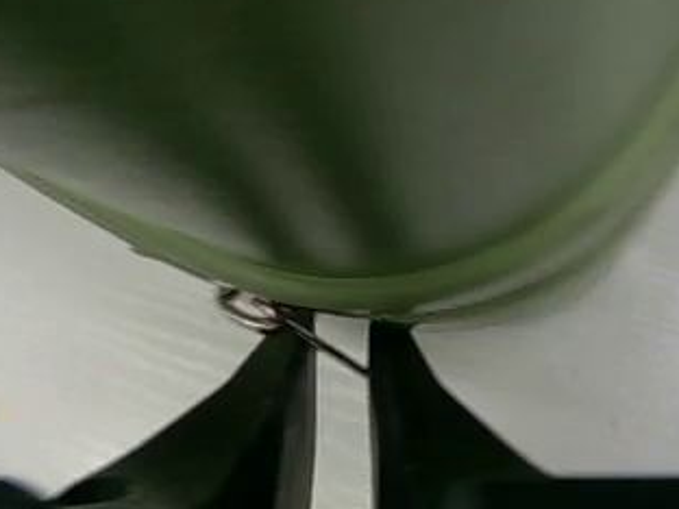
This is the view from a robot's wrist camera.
How far does pixel (651, 407) lie from the point of view of this shot?

8.5 inches

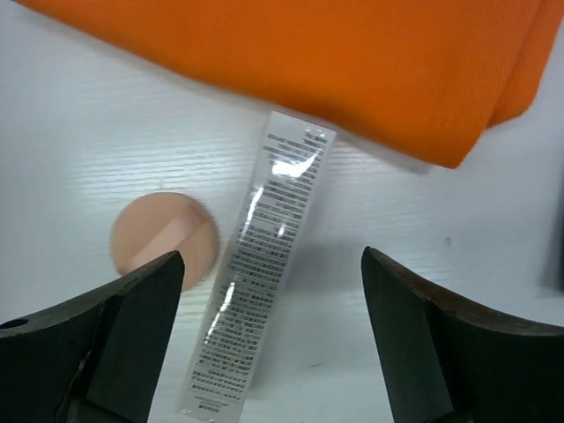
How far does the box at (260, 265) lie from the point of view of this shot?

7.1 inches

